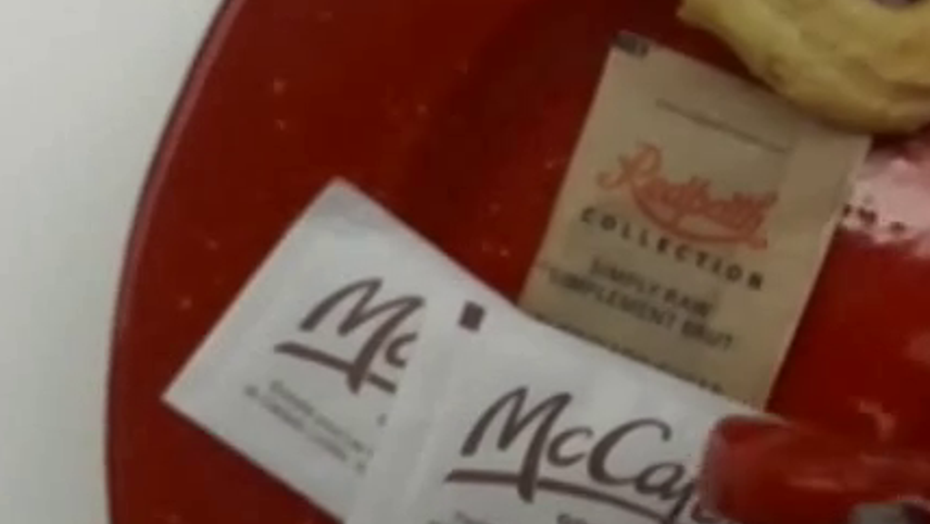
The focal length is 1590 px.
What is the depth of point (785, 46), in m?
0.240
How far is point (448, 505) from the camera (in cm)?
24.8
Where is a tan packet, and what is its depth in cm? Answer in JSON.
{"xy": [709, 172], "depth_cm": 25.2}
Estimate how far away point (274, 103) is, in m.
0.237
